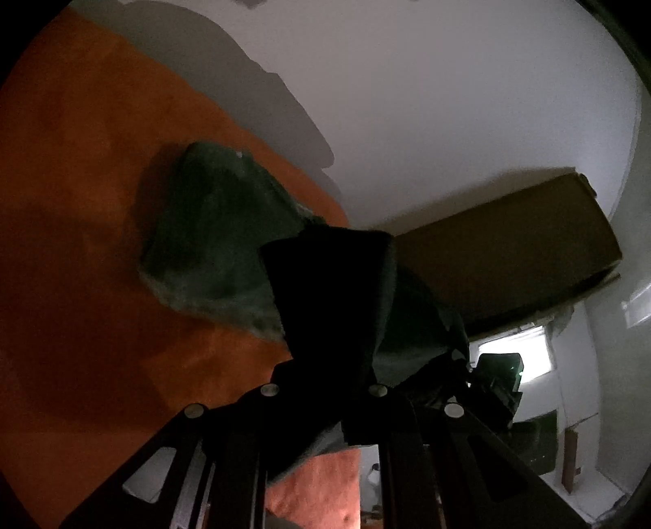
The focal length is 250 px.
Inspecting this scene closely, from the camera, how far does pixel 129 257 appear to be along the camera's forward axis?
0.27m

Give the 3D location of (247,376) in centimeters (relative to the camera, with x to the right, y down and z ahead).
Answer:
(-13.2, 17.7, 39.3)

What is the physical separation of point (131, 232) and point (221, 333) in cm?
21.5

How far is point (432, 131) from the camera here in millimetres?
712

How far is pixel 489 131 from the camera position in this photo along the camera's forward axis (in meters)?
0.66

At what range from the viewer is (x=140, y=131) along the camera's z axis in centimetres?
30.2

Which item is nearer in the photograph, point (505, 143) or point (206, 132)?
point (206, 132)

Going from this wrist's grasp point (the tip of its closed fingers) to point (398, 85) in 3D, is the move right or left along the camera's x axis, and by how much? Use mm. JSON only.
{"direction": "right", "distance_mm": 219}

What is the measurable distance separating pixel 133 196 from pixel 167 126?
7.30 inches

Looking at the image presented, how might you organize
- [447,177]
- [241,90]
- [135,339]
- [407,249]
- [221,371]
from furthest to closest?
[407,249] > [447,177] > [241,90] > [221,371] > [135,339]

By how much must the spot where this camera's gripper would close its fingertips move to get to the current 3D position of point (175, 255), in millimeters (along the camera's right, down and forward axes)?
(-198, -59, 163)

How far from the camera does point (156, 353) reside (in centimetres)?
27.1

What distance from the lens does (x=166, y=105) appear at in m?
0.36

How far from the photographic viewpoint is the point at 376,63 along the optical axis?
0.51 meters

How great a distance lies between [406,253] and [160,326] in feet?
3.86

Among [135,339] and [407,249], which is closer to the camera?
[135,339]

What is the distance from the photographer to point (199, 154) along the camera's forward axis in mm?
335

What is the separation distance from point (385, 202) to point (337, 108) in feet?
1.68

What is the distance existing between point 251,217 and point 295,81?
498mm

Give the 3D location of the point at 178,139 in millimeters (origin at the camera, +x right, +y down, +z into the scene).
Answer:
(-287, -265, 381)

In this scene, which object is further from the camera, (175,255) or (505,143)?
(505,143)

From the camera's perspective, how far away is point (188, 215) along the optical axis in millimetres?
312

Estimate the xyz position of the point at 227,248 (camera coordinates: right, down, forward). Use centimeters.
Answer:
(-14.1, -3.7, 34.4)

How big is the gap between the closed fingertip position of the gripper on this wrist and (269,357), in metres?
0.35

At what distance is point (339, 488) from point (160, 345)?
569mm

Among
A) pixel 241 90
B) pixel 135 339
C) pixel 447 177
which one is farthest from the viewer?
pixel 447 177

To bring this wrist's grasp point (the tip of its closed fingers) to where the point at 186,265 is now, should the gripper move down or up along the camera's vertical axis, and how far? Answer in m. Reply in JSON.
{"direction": "up", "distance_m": 0.045}
